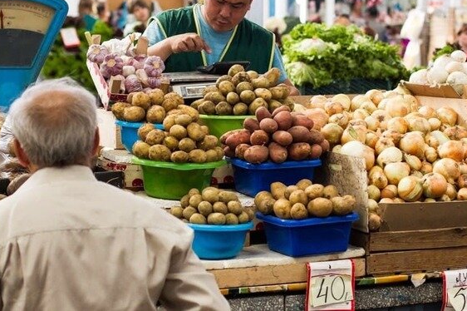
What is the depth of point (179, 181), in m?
3.377
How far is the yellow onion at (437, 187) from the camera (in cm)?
349.6
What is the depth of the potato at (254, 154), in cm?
334.0
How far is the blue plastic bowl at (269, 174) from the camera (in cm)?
343.2
